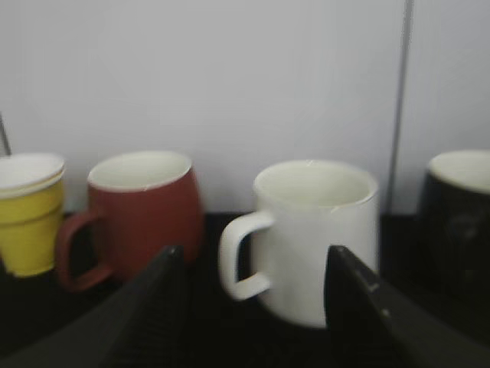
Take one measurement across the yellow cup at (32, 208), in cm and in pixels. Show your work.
True size: about 10.6 cm
Opposite edges: (32, 153), (32, 276)
Size in pixels = 276 - 153 = 123 px
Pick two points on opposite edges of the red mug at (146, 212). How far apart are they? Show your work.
True size: about 10.6 cm
Opposite edges: (58, 232), (199, 201)
Size in pixels = sqrt((199 - 58)^2 + (232 - 201)^2) = 144 px
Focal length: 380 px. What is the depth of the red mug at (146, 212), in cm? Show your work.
Depth = focal length * true size / size in pixels = 380 * 10.6 / 144 = 28.0 cm
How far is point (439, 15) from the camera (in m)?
0.334
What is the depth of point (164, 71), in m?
0.363
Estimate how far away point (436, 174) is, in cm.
27.5
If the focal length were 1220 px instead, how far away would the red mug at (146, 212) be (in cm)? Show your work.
Depth = focal length * true size / size in pixels = 1220 * 10.6 / 144 = 89.8 cm
